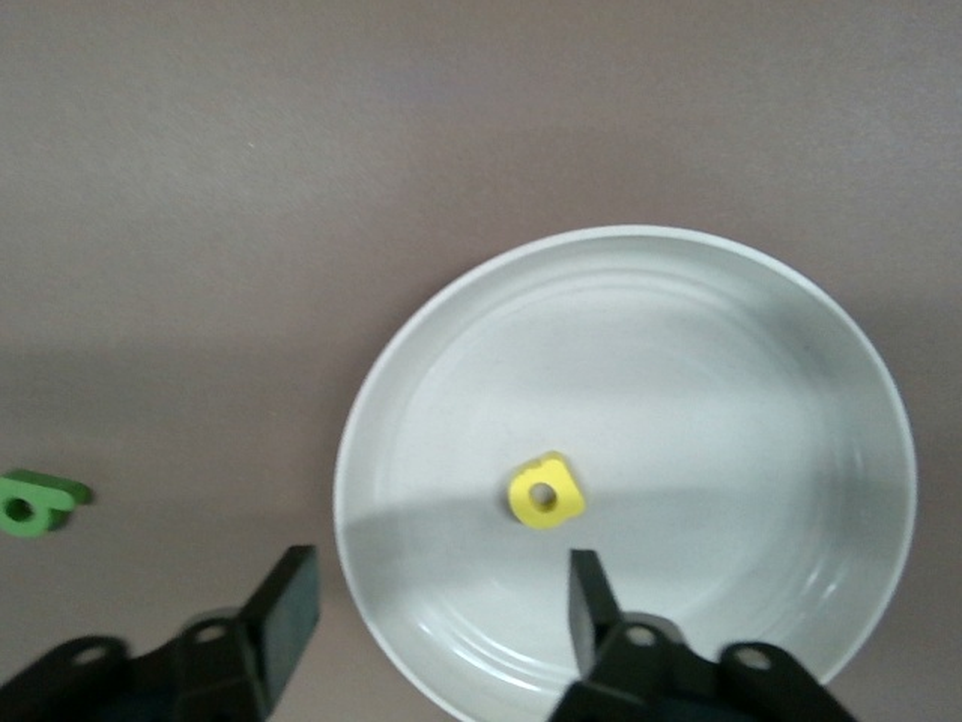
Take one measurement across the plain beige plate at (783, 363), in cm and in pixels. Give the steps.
Real size ≈ 19.4 cm
Edges: (334, 506), (909, 428)
Size in the image = √((909 - 334)² + (506 - 428)²) = 580 px
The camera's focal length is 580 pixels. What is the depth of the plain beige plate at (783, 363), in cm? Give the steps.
Distance from the camera = focal length · real size / size in the image = 580 · 19.4 / 580 = 19.4 cm
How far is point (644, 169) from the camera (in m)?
0.20
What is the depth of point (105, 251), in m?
0.21
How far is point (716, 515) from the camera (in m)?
0.22
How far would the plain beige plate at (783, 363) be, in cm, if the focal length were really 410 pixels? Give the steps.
Distance from the camera = focal length · real size / size in the image = 410 · 19.4 / 580 = 13.7 cm
